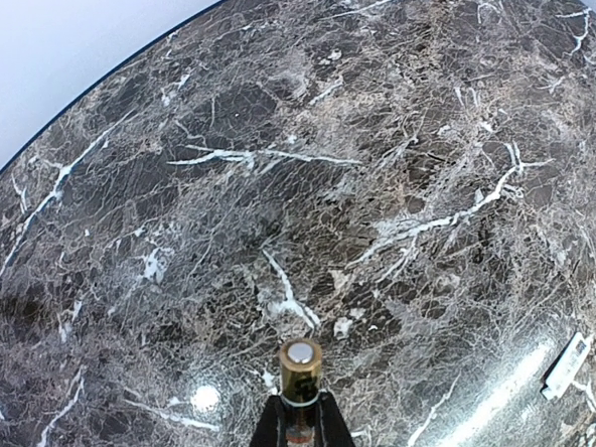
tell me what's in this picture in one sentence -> a gripper at the bottom holds a small copper-topped object that looks like a battery over a dark brown marble-look surface with white veins, with a small white object off to the right.
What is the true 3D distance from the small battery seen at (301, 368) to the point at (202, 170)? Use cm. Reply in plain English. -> 24.4 cm or so.
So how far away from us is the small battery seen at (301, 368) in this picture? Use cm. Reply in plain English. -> Looks like 7.8 cm.
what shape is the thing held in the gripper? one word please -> cylinder
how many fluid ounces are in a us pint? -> 16 fluid ounces
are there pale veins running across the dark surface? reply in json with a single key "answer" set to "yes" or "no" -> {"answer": "yes"}
